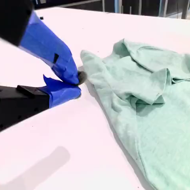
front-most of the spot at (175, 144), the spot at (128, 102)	the spot at (175, 144)
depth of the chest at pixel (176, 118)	17.9 centimetres
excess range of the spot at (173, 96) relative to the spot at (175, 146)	5.1 centimetres
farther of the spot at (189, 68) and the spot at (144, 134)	the spot at (189, 68)
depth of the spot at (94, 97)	23.2 centimetres
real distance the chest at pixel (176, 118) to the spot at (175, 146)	3.7 centimetres
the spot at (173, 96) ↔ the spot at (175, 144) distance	7.1 centimetres
